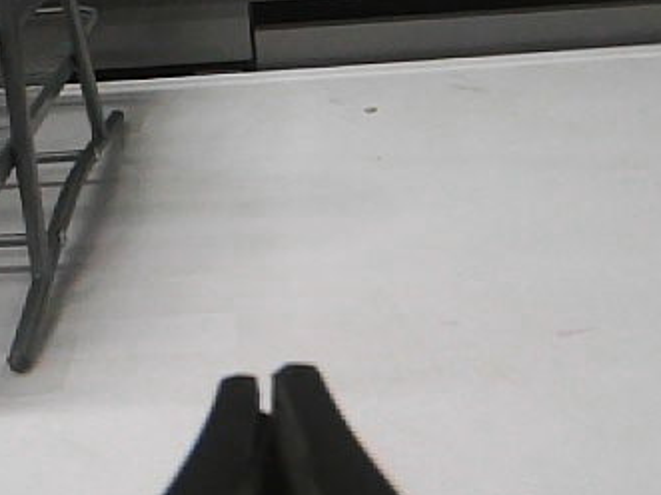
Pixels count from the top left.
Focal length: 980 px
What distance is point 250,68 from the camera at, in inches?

About 29.4 inches.

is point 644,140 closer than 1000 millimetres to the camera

yes

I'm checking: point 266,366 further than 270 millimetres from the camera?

yes

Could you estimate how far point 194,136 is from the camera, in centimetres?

About 64.6 centimetres from the camera.

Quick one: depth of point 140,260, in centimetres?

Its depth is about 51.7 centimetres.

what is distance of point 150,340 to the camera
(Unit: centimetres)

Looks like 45.5 centimetres.

